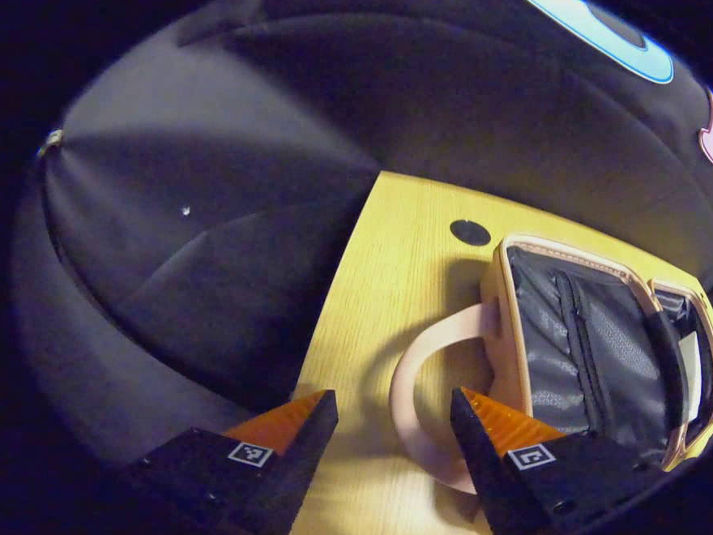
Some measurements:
the surface at (x=206, y=144) compared to the surface at (x=390, y=441), nearer: the surface at (x=390, y=441)
range to the surface at (x=235, y=130): 9 in
dist the surface at (x=390, y=441) to the surface at (x=527, y=353): 5 in
lens-to-surface at (x=556, y=445) distance: 2 in
viewer distance to the surface at (x=344, y=429): 6 in
